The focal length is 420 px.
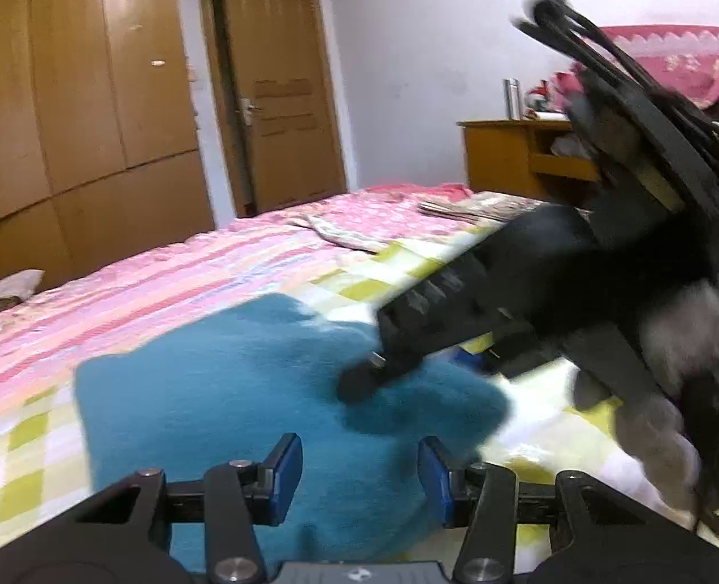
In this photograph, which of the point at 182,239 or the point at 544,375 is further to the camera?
the point at 182,239

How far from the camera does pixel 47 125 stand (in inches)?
60.68

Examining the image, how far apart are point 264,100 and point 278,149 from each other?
0.36 meters

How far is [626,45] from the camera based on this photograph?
116.5cm

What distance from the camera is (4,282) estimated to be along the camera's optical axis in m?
1.14

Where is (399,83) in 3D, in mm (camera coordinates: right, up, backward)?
(257, 1356, -2489)

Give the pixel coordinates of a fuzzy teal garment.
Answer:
(220, 395)

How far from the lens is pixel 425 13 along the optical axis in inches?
82.17

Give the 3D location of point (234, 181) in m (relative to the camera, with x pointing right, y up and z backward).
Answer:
(-0.826, 0.760, -2.685)

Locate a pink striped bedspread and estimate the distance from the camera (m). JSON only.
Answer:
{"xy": [186, 277], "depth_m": 0.766}

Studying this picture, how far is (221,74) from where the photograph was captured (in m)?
2.45

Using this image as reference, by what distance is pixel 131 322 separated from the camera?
59.5 cm

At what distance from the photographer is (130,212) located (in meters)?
1.93

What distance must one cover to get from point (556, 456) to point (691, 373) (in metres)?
0.17

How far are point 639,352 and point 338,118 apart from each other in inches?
126.33

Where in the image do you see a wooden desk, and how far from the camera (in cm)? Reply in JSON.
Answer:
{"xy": [525, 158], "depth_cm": 141.0}

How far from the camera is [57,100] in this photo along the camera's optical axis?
1.53m

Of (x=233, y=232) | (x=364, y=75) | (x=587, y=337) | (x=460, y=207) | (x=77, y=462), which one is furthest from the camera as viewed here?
(x=364, y=75)

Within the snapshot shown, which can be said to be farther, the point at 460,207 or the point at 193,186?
the point at 193,186

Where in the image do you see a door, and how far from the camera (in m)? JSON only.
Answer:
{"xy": [271, 96], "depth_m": 2.557}

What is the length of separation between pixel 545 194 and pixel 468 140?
0.40 metres
